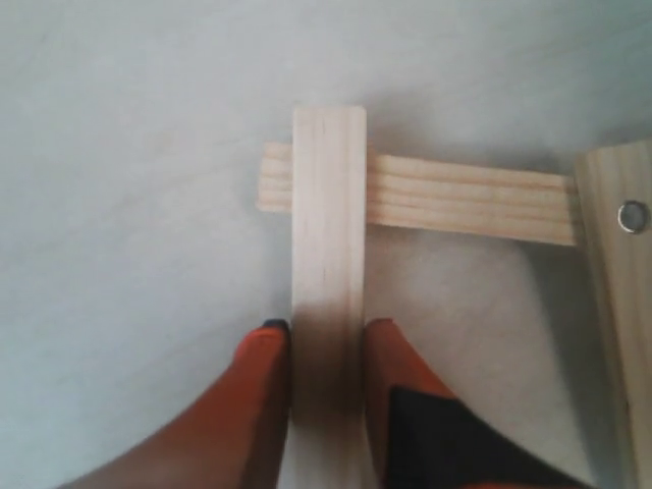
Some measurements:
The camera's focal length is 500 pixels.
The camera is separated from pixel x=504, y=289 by 15 centimeters.
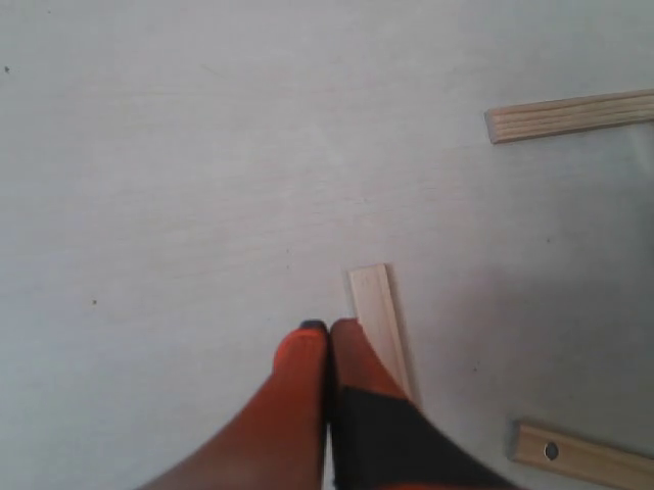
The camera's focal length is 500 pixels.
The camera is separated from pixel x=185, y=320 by 23 centimeters.
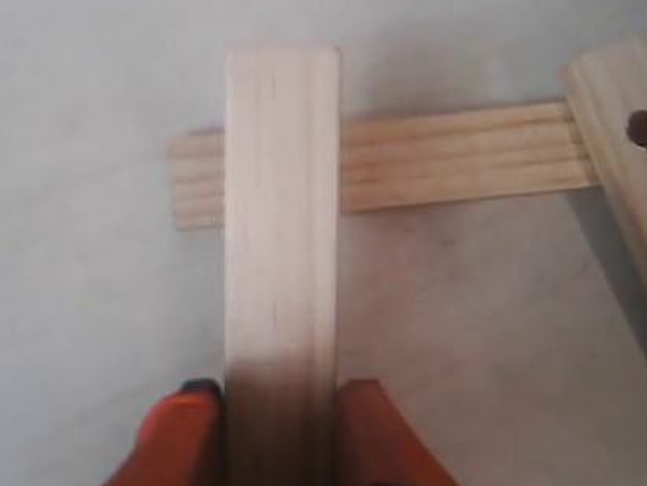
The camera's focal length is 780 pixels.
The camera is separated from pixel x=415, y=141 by 17 centimeters.
